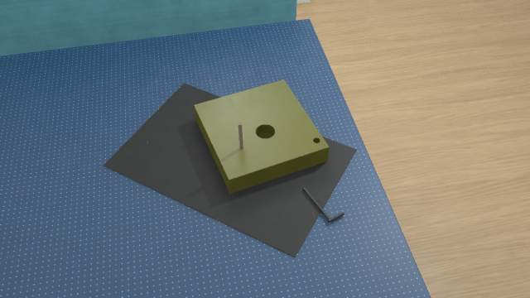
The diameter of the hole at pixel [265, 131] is 34 mm.
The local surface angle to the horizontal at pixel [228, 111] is 0 deg.
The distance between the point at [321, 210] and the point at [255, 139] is 167 mm.
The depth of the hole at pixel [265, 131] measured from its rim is 20 mm.
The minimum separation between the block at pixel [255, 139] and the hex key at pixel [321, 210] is 39 mm.
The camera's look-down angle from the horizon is 49 deg.
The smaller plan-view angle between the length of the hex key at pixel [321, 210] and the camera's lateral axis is 59 deg.
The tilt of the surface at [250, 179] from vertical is 0 deg.
